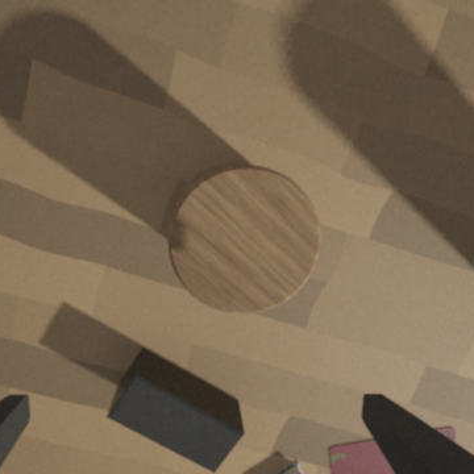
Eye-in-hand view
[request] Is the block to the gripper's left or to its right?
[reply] left
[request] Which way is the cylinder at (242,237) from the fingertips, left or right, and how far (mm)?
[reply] right 19
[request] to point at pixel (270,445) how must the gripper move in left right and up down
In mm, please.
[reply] right 49 and down 107
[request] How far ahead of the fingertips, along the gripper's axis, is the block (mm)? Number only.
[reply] 74
